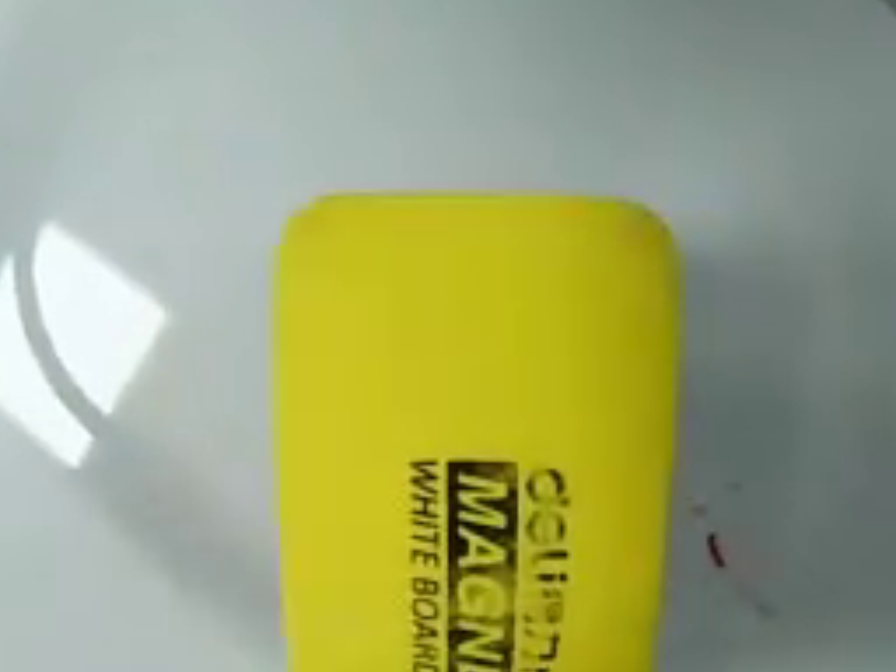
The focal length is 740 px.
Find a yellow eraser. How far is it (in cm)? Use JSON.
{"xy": [474, 344], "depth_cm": 7.9}
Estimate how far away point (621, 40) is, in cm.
15.3
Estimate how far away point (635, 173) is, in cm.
15.7
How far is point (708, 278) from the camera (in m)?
0.161
